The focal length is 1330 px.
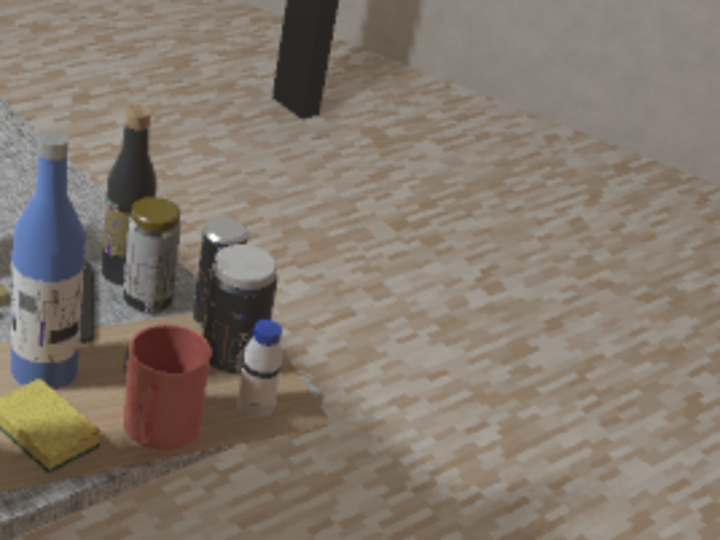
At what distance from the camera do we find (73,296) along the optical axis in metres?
1.41

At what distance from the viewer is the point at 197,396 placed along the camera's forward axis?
4.579 feet

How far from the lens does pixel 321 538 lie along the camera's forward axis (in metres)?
2.21

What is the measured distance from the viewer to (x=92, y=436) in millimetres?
1380

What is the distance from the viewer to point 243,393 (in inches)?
58.10

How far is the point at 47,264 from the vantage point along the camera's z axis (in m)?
1.36

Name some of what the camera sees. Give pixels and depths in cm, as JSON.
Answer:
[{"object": "bottle", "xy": [261, 369], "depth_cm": 144.6}, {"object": "mug", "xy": [165, 398], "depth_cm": 137.4}, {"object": "jar", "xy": [237, 302], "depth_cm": 147.7}]

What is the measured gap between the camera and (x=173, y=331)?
4.686ft
